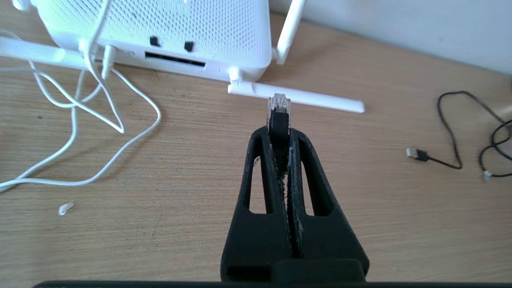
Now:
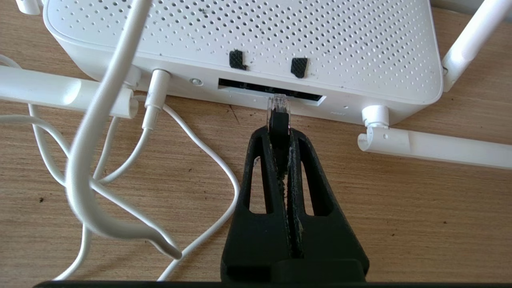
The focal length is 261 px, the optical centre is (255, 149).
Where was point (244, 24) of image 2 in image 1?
[157, 22]
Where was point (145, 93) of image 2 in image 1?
[100, 60]
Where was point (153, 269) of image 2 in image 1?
[110, 154]
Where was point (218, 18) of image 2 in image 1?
[142, 18]
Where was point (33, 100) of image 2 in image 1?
[33, 58]
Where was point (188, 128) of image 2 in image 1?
[128, 81]
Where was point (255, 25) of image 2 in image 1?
[164, 23]
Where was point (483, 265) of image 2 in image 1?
hidden
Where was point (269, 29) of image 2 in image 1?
[172, 25]
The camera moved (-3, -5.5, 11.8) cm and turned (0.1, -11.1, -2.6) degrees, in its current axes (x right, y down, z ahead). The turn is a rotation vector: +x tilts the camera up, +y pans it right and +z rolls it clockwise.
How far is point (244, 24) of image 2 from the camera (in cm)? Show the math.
Match in image 1: (157, 22)
Lens distortion: small
With the camera's turn undone = (157, 22) rotated by (-0.1, 11.1, 2.6) degrees = (217, 26)
Disparity in x = 217 − 244 = -27 px
Pixels from centre = 217 − 255 = -38 px
Depth = (focal length × move right − pixels from centre × move ahead) / disparity = (261 × (-3) − (-38) × 11.8) / (-27) = (-783 − (-448.4)) / (-27) = -334.6 / (-27) = 12.4 cm
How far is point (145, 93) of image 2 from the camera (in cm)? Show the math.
Match in image 1: (100, 60)
Lens distortion: small
With the camera's turn undone = (100, 60) rotated by (-0.1, 11.1, 2.6) degrees = (166, 63)
Disparity in y = 63 − 93 = -30 px
Pixels from centre = 63 − 149 = -86 px
Depth = (focal length × move down − pixels from centre × move ahead) / disparity = (261 × (-5.5) − (-86) × 11.8) / (-30) = (-1435.5 − (-1014.8)) / (-30) = -420.7 / (-30) = 14.0 cm
